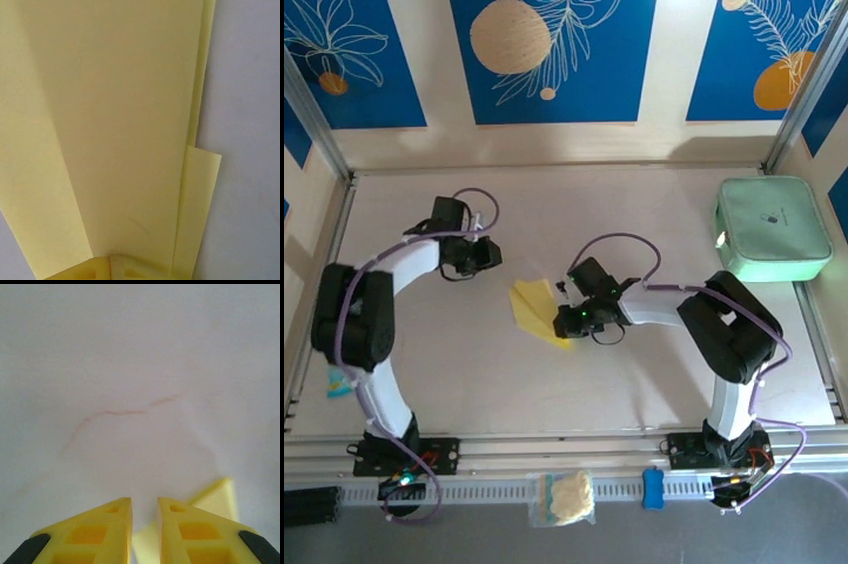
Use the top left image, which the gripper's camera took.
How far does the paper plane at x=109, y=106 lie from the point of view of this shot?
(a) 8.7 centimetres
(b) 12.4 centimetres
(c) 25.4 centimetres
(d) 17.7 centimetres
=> (a) 8.7 centimetres
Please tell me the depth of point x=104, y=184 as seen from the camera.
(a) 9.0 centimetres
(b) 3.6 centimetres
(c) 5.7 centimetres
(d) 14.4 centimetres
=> (a) 9.0 centimetres
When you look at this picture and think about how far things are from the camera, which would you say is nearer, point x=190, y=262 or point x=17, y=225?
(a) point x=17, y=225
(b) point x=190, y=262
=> (b) point x=190, y=262
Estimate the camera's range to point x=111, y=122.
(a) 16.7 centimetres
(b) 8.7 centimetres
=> (b) 8.7 centimetres
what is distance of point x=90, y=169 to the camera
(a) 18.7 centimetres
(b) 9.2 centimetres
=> (b) 9.2 centimetres
